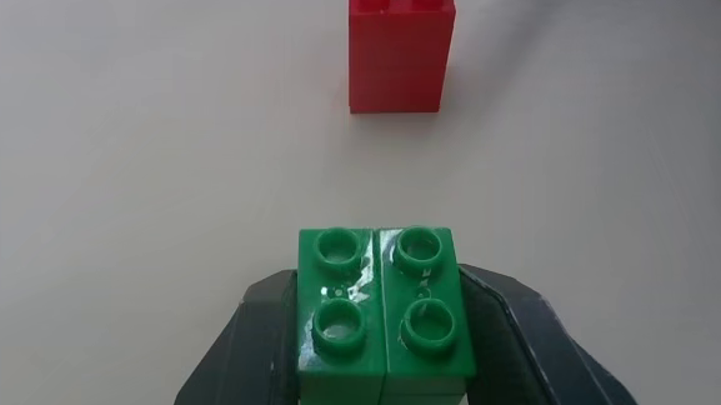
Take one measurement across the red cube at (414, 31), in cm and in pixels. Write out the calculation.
Actual size ≈ 3.2 cm
Edge pixels: (349, 31), (451, 31)
Apparent size = 451 − 349 = 102 px
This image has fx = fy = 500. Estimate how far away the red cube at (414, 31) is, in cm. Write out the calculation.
Depth = focal length × actual size / apparent size = 500 × 3.2 / 102 = 15.7 cm
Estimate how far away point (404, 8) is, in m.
0.150
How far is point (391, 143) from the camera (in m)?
0.170
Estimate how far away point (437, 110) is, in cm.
17.3
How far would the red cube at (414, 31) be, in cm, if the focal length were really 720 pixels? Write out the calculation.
Depth = focal length × actual size / apparent size = 720 × 3.2 / 102 = 22.6 cm
